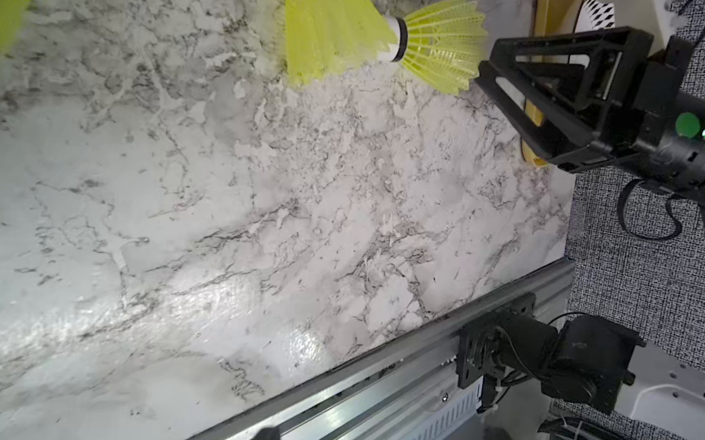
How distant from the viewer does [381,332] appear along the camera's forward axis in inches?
13.50

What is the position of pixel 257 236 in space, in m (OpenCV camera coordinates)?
(-0.054, 0.009, 0.238)

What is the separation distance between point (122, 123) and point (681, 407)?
0.48 meters

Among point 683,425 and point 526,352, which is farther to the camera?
point 526,352

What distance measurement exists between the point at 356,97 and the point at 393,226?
0.341 feet

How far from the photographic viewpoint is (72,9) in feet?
0.53

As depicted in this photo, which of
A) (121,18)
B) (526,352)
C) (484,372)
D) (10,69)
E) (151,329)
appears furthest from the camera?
(484,372)

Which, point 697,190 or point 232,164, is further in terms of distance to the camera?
point 697,190

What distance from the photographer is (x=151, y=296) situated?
0.663ft

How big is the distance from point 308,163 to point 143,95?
3.86 inches

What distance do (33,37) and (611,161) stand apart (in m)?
0.29

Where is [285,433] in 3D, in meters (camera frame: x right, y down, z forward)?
(-0.045, 0.138, 0.283)

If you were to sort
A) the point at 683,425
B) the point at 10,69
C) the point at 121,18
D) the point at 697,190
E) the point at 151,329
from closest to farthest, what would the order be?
the point at 10,69 < the point at 121,18 < the point at 151,329 < the point at 697,190 < the point at 683,425

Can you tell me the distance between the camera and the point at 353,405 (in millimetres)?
331

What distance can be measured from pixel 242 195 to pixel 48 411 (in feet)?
0.40

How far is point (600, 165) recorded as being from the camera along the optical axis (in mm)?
254

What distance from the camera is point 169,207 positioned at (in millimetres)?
200

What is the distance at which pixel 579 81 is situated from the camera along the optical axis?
0.24 metres

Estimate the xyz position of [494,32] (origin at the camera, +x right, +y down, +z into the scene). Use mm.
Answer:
(140, -171, 388)

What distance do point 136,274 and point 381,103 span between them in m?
0.19

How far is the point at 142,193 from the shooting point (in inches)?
7.49

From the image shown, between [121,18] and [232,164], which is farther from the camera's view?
[232,164]

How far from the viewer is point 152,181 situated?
0.631 feet
